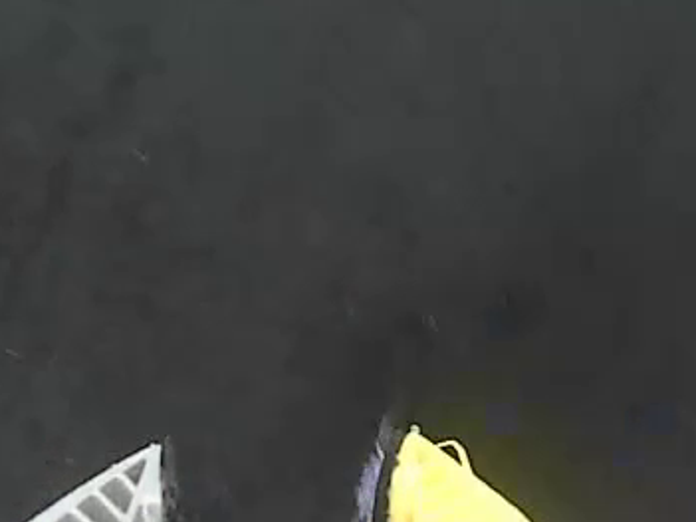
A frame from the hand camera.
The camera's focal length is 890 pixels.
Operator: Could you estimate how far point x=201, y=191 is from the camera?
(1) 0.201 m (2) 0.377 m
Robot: 1
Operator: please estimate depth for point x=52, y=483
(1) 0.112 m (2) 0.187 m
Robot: 2
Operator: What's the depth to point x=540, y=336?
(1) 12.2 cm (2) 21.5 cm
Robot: 2
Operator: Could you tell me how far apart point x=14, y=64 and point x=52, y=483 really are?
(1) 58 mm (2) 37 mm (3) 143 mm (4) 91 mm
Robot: 4
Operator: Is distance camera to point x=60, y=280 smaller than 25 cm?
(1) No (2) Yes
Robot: 2
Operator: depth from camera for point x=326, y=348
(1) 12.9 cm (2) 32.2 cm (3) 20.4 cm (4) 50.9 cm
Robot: 3
